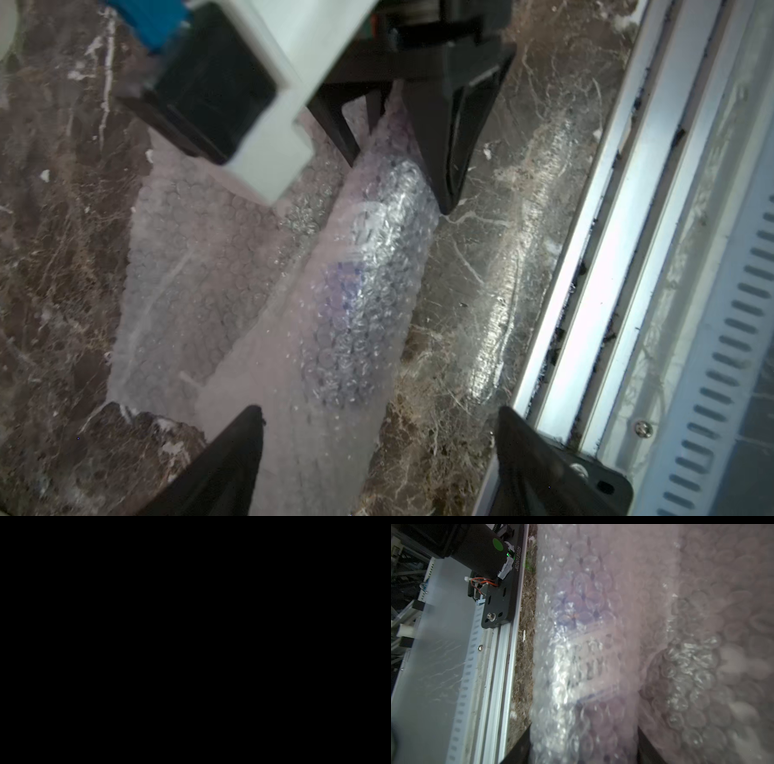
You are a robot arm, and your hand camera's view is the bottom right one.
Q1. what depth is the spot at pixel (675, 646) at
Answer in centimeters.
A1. 9.4

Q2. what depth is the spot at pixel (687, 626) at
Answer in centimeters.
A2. 9.3

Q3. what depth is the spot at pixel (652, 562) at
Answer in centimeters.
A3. 11.5

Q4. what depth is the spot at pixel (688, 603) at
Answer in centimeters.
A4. 9.6

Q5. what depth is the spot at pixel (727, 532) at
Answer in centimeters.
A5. 9.4

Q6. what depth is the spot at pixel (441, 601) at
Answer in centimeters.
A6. 38.0

